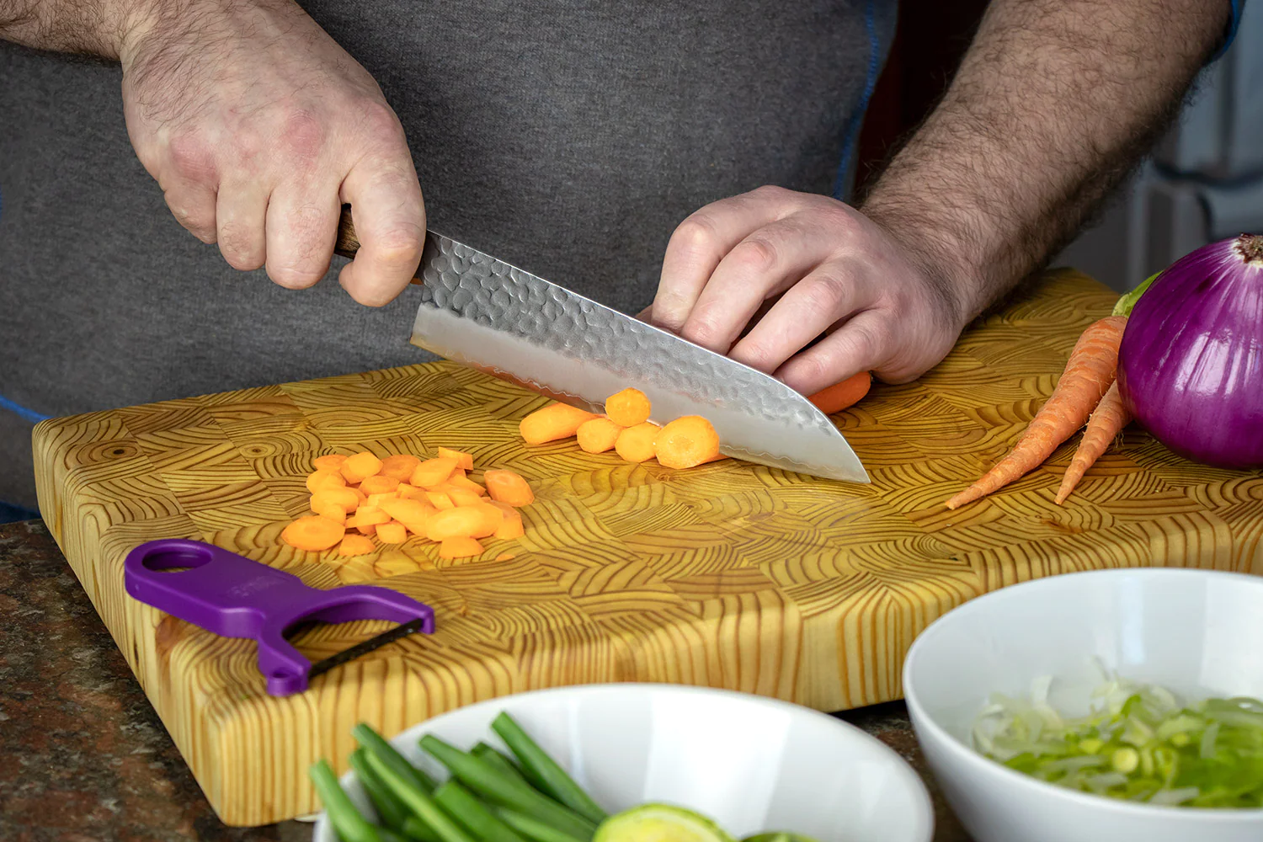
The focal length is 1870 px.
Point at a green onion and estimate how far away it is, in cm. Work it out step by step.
Pixel: (546, 769)
Edges: (494, 718), (600, 822)
Size in pixels = √((600 − 494)² + (822 − 718)²) = 148 px
Actual size ≈ 4.2 cm
Distance from the camera = focal length × actual size ÷ size in pixels = 1870 × 4.2 ÷ 148 = 53.1 cm
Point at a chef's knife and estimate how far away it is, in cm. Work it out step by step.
Pixel: (608, 358)
Edges: (335, 247), (865, 471)
Size in pixels = √((865 − 335)² + (471 − 247)²) = 575 px
Actual size ≈ 23.5 cm
Distance from the camera = focal length × actual size ÷ size in pixels = 1870 × 23.5 ÷ 575 = 76.4 cm
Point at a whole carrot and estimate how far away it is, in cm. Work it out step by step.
Pixel: (1058, 407)
Edges: (955, 508), (1124, 316)
Size in pixels = √((1124 − 955)² + (508 − 316)²) = 256 px
Actual size ≈ 10.3 cm
Distance from the camera = focal length × actual size ÷ size in pixels = 1870 × 10.3 ÷ 256 = 75.2 cm
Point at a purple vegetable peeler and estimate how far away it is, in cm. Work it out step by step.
Pixel: (262, 604)
Edges: (123, 568), (431, 631)
Size in pixels = √((431 − 123)² + (631 − 568)²) = 314 px
Actual size ≈ 10.3 cm
Distance from the camera = focal length × actual size ÷ size in pixels = 1870 × 10.3 ÷ 314 = 61.3 cm
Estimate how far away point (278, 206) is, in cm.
73.7
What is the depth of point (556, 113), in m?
0.917
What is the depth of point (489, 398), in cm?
81.8
